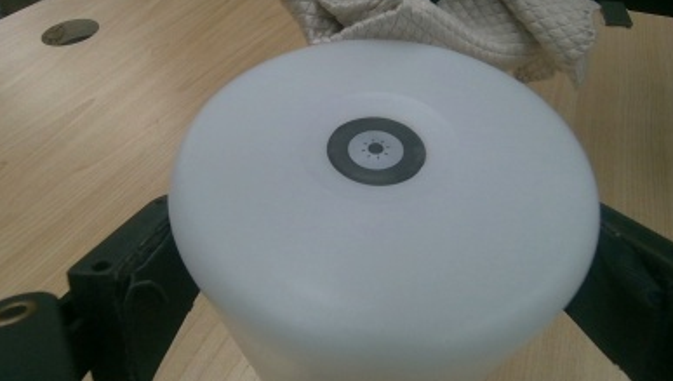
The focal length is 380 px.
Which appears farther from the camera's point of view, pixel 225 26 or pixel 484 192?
pixel 225 26

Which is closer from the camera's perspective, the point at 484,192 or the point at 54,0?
the point at 484,192

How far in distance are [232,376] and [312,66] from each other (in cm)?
13.7

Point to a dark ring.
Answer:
(376, 152)

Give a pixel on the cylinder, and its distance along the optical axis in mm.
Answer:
(376, 263), 52 mm

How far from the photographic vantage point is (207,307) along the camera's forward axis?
178 mm

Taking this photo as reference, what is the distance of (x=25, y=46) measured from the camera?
1.067 ft

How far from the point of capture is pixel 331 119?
7.1cm

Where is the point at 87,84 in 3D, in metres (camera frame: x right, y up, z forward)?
(-0.196, 0.084, 0.289)

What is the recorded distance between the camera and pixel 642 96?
0.28m

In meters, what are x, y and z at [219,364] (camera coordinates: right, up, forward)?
(-0.050, -0.075, 0.162)

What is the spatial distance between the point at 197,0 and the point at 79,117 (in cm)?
18.5

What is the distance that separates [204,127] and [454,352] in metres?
0.06

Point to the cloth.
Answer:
(444, 16)

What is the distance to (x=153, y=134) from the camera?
0.25 m

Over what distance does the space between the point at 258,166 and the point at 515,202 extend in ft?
0.14

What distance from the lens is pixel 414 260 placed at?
5.3 centimetres

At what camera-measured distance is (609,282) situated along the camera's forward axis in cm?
6.8

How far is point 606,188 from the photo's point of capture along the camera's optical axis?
22.2 centimetres

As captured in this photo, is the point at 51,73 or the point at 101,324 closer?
the point at 101,324
